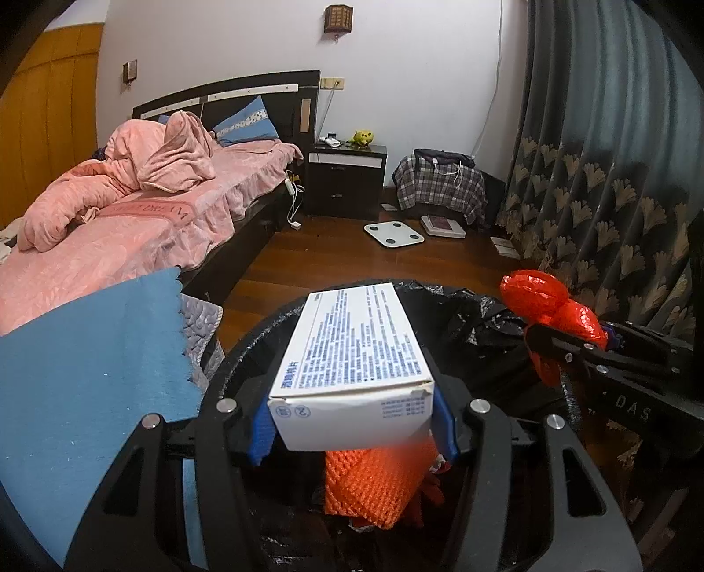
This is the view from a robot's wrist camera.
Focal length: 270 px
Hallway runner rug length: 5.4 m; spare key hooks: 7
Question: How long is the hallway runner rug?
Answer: It is 5.4 m long.

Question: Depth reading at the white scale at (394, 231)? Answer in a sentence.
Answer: The white scale at (394, 231) appears at a camera distance of 64.2 inches.

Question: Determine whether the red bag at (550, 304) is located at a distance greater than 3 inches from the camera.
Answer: Yep

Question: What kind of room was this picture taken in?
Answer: It was taken in a bedroom with a brown wooden floor.

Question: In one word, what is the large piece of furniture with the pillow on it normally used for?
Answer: Sleeping

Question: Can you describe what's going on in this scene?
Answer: A black gripper is holding a white box with blue printing over a bin lined with a black bag, and a second gripper on the right holds a shiny red plastic bundle. Behind them are a bed with rumpled pink bedding, a dark nightstand and long patterned curtains. An orange textured item can be seen down in the bin.

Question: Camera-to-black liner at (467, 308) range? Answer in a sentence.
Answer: The black liner at (467, 308) has a depth from the camera of 11.6 inches.

